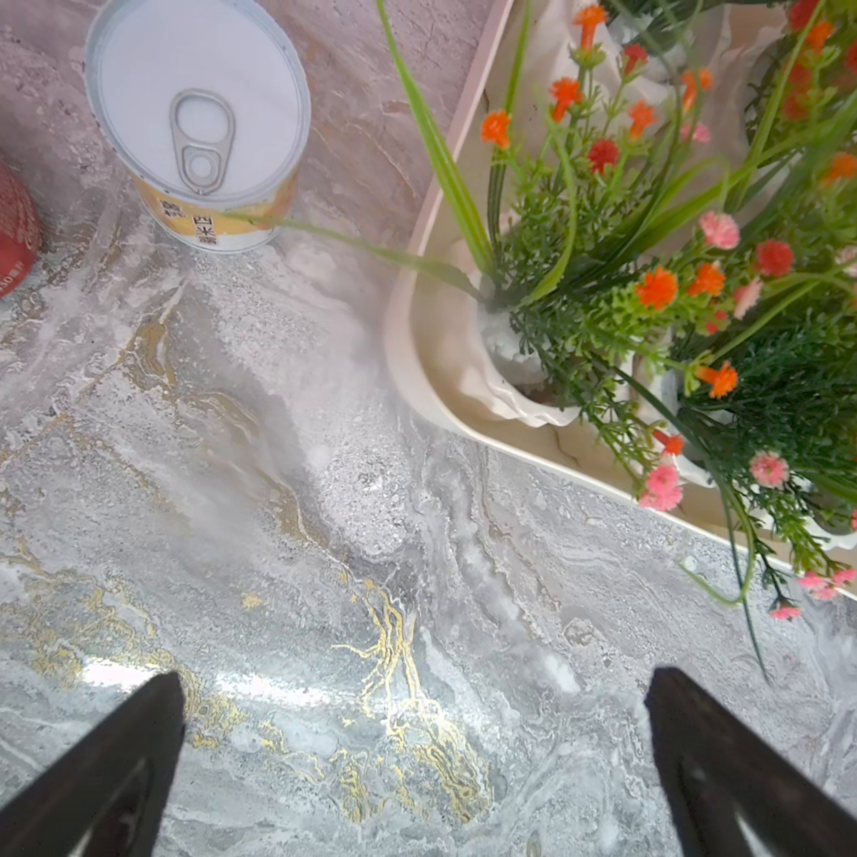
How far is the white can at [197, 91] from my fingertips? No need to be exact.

195 millimetres from the fingertips.

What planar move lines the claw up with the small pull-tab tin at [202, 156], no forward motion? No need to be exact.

Shift it 78 millimetres to the left and 90 millimetres up.

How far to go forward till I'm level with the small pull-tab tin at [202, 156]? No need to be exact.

I'd say 134 millimetres.

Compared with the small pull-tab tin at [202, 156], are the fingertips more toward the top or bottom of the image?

The fingertips are nearer the bottom of the image than the small pull-tab tin at [202, 156].

